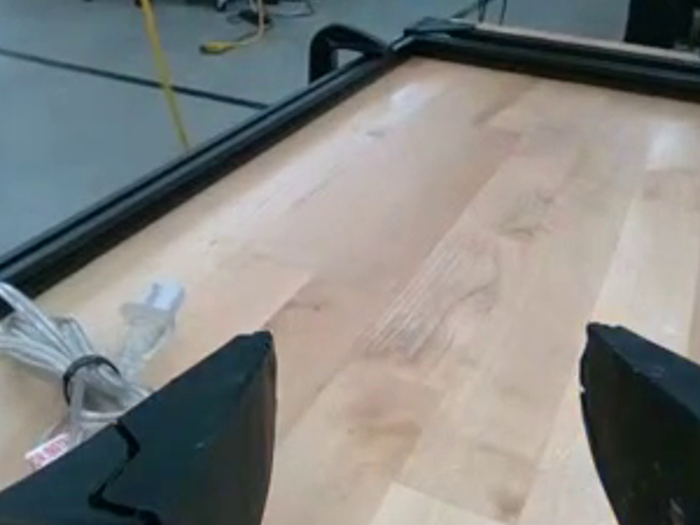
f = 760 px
(1) From where the camera stands, is point (675, 323) or point (414, 71) closer?
Solution: point (675, 323)
(2) Compute the norm of the vector from point (414, 71) to point (388, 267). Use metres.
Solution: 0.367
(3) What's the extra depth of point (250, 43) beyond point (470, 73) (metres)?
Solution: 2.989
